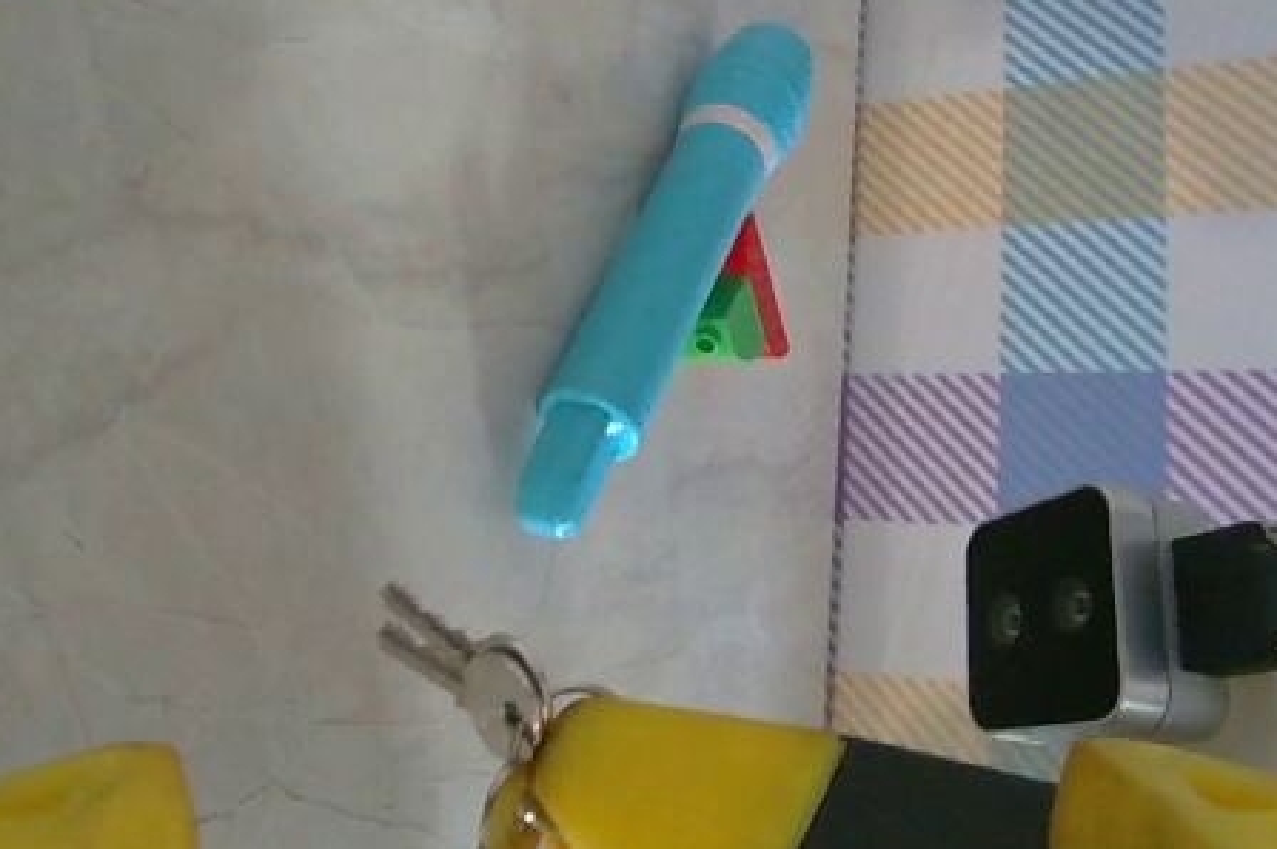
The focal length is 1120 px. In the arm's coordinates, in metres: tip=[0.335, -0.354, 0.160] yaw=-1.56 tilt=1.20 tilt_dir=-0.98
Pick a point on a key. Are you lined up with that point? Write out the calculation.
Key: at (508, 839)
Where the gripper would land, going straight down: left of the picture
Gap right in the picture ≈ 0.052 m
Gap up in the picture ≈ -0.024 m
Picture right, in the arm's axes = (cos(yaw), sin(yaw)) = (cos(-1.56), sin(-1.56)) = (0.011, -1.000)
Picture up, in the arm's axes = (-sin(yaw), cos(yaw)) = (1.000, 0.011)
Move = gap right × picture right + gap up × picture up = 0.052 × (0.011, -1.000) + (-0.024) × (1.000, 0.011) = (-0.023, -0.052) m
New position = tip + move = (0.335, -0.354) + (-0.023, -0.052) = (0.312, -0.406) m
Length of the move = √((-0.023)² + (-0.052)²) = 0.057 m
Lined up (within 0.02 m)? 0.057 ≥ 0.02, so no
